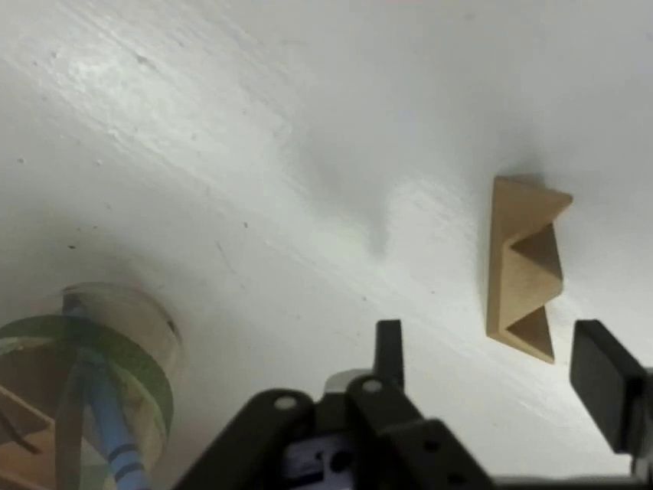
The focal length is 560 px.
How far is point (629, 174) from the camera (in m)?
0.19
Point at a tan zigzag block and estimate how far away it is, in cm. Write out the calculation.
Location: (520, 268)
Edges: (515, 349), (533, 177)
Size in pixels = sqrt((533 - 515)^2 + (349 - 177)^2) = 173 px
Physical size ≈ 6.1 cm
Depth = focal length * physical size / size in pixels = 560 * 6.1 / 173 = 19.7 cm
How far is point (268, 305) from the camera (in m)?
0.21
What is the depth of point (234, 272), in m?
0.20
